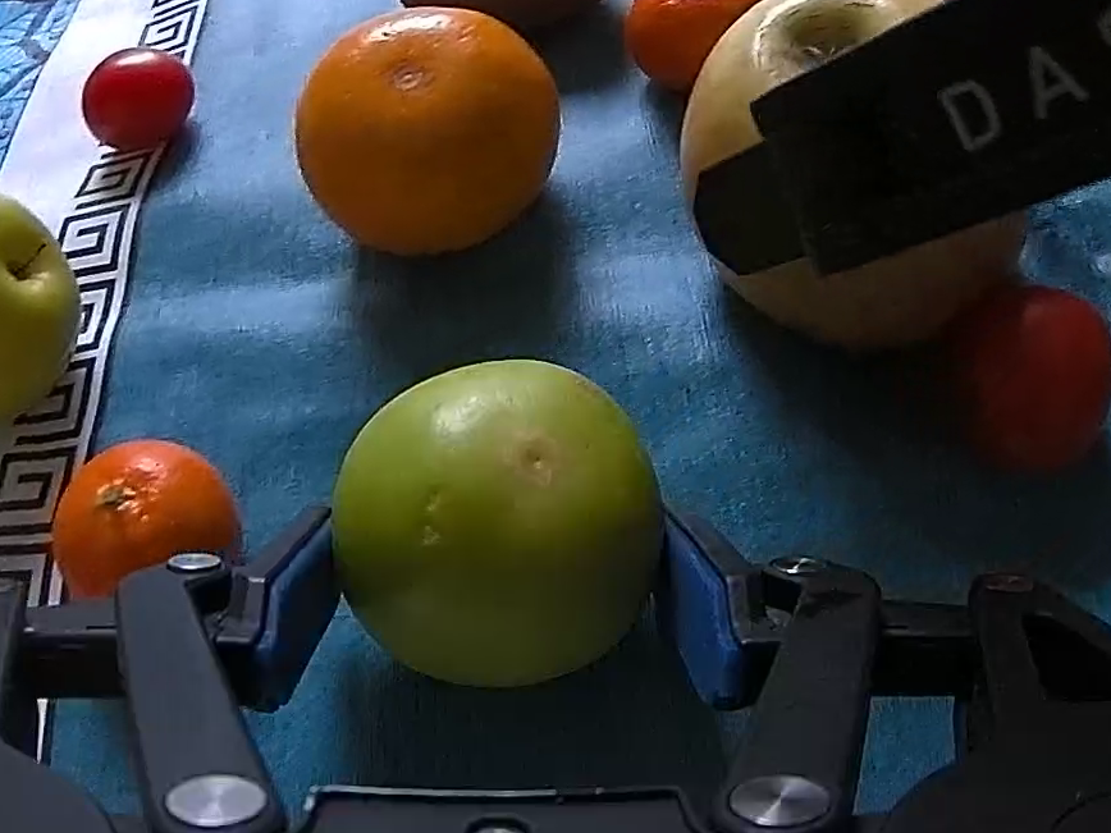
[request] Checking: how far is the green round fruit located at x=497, y=517 from my camera right now?
[reply] 11.9 centimeters.
[request] Does the green round fruit located at x=497, y=517 have a width larger than 2 centimeters? (Y/N)
[reply] Y.
[request] Estimate the true distance between the large yellow apple located at x=901, y=297 and the green round fruit located at x=497, y=517.
[reply] 8.8 centimeters.
[request] distance from camera to the large yellow apple located at x=901, y=297?
[reply] 16.1 centimeters.
